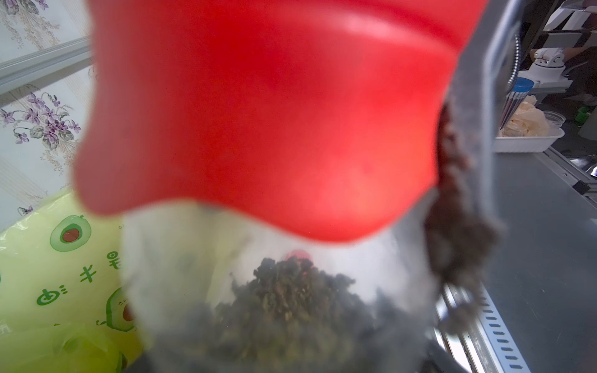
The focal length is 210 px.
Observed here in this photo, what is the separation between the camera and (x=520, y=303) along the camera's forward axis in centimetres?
40.4

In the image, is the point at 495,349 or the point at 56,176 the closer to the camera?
the point at 495,349

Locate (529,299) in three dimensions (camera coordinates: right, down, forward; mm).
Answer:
(455, 210, 407)

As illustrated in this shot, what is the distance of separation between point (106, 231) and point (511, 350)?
0.662 meters

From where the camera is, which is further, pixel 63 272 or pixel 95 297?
pixel 95 297

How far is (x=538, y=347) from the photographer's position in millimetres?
357

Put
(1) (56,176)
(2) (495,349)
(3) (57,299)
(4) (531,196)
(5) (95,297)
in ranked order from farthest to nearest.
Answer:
(4) (531,196) → (1) (56,176) → (2) (495,349) → (5) (95,297) → (3) (57,299)

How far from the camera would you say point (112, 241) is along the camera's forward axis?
0.965ft

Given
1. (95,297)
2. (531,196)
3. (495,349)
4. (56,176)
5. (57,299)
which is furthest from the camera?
(531,196)

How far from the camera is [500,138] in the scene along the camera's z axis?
645 mm

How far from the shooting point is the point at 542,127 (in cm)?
62.2

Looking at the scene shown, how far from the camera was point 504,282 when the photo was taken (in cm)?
43.0

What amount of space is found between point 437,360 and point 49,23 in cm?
75.4

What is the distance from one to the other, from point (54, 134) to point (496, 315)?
952 mm

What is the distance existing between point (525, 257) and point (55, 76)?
3.549ft

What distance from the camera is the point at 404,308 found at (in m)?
0.061

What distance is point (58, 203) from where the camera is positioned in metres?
0.250

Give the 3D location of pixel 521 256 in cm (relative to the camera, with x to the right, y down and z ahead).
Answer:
(50.1, 15.0, 46.2)

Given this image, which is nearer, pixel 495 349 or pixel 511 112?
pixel 495 349

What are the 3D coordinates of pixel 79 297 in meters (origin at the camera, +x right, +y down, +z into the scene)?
(-0.282, 0.139, 0.274)

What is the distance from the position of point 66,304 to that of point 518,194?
956 millimetres

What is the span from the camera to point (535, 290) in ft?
1.368

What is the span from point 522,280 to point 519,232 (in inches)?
4.83
